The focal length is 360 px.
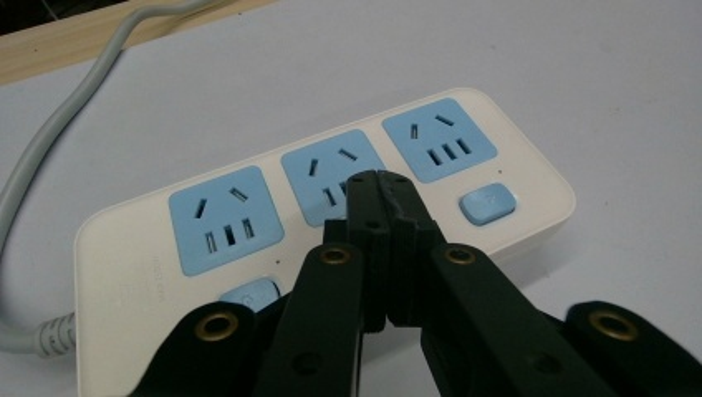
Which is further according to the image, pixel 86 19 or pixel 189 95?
pixel 86 19

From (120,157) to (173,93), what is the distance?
48 millimetres

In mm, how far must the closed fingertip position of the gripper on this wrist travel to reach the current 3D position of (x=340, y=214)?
16

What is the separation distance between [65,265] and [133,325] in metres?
0.069

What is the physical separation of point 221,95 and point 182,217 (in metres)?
0.099

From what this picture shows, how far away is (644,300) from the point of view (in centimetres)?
13.1

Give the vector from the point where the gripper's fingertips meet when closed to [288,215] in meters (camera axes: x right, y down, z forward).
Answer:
(-0.031, 0.004, 0.010)

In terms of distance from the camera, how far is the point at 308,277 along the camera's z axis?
0.224ft

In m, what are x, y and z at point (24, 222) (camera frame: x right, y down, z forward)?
(-0.146, 0.011, 0.158)

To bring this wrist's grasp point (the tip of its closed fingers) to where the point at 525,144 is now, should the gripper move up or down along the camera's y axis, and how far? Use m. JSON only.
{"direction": "up", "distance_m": 0.022}

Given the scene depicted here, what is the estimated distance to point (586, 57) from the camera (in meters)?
0.203

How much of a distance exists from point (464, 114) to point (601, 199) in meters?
0.073

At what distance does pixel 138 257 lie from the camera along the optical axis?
116 millimetres

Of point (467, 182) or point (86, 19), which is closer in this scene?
point (467, 182)

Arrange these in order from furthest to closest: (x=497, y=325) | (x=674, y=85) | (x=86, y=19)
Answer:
(x=86, y=19) → (x=674, y=85) → (x=497, y=325)

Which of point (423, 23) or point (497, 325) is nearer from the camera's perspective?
point (497, 325)

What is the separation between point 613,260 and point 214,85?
0.210 metres

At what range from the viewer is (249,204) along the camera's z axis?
12.4 cm

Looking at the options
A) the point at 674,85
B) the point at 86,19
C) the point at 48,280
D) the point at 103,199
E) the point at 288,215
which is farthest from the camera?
the point at 86,19

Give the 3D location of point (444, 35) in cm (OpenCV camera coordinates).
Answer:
(5.7, -10.0, 21.8)

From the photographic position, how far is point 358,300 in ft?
0.205

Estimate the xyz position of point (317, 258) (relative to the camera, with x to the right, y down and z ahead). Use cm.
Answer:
(-0.7, 1.2, 7.4)

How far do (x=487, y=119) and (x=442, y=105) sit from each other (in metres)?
0.019

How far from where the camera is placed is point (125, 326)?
10.4 centimetres

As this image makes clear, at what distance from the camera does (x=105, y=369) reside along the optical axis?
0.099 meters

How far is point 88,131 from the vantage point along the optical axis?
0.614 ft

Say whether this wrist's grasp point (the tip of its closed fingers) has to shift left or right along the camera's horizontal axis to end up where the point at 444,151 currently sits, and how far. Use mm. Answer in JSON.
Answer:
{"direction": "right", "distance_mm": 25}
